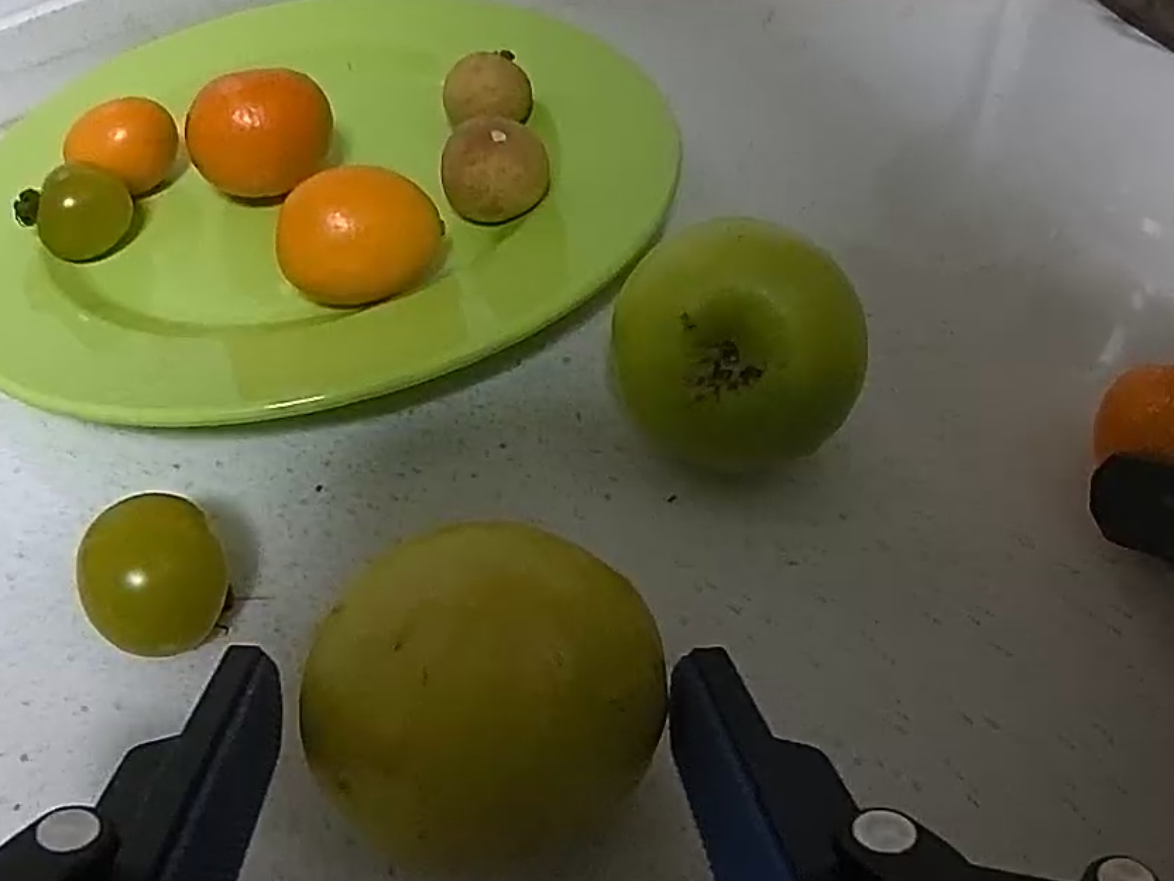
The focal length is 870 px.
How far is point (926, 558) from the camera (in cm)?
15.5
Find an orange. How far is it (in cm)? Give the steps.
Position in the image: (354, 233)
Endpoints: (276, 254), (438, 214)
Size in pixels = √((438 - 276)² + (254 - 214)²) = 167 px
True size ≈ 3.8 cm
Depth = focal length · true size / size in pixels = 870 · 3.8 / 167 = 19.8 cm
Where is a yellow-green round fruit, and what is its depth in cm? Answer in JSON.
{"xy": [480, 710], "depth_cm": 9.6}
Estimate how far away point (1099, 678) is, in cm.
13.3
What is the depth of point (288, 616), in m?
0.155
